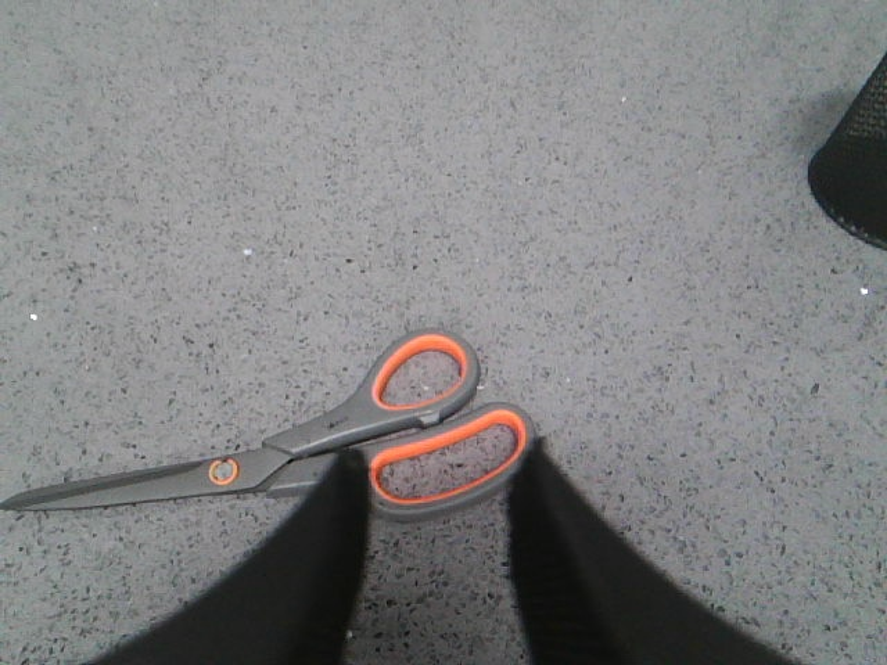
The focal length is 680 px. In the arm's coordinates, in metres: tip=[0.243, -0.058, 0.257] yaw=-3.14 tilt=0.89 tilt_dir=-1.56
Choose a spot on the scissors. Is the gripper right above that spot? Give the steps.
Scissors: pixel (294, 457)
Spot straight below the gripper: (426, 610)
Offset right in the image ≈ -0.053 m
Offset up in the image ≈ 0.052 m
Image right, in the arm's axes = (cos(yaw), sin(yaw)) = (cos(-3.14), sin(-3.14)) = (-1.000, -0.002)
Image up, in the arm's axes = (-sin(yaw), cos(yaw)) = (0.002, -1.000)
Move = offset right * image right + offset up * image up = -0.053 * (-1.000, -0.002) + 0.052 * (0.002, -1.000) = (0.053, -0.052) m
Goal = tip + move = (0.243, -0.058) + (0.053, -0.052) = (0.296, -0.110) m
Length of the move = sqrt(0.053^2 + (-0.052)^2) = 0.074 m
Lined up (within 0.02 m)? 0.074 >= 0.02, so no
